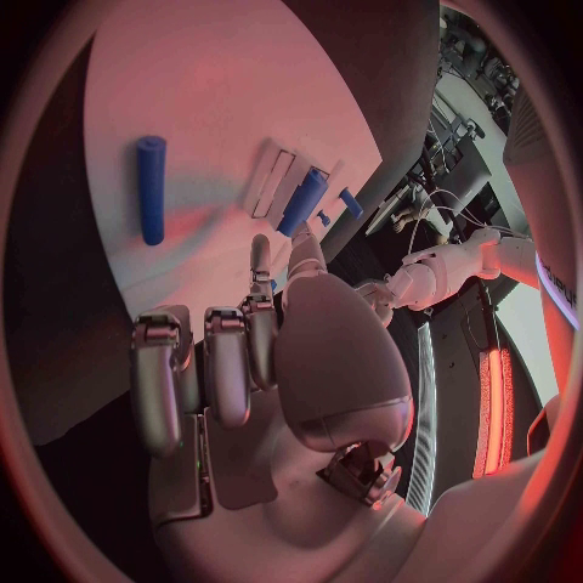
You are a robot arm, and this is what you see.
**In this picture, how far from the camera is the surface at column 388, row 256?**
about 2.444 meters

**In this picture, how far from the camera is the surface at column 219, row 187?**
about 0.104 meters

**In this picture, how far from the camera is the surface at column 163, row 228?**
about 0.079 meters

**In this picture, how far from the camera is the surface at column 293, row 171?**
about 0.120 meters

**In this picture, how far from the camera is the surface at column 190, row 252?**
about 0.128 meters

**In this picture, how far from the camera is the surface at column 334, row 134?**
about 0.131 meters

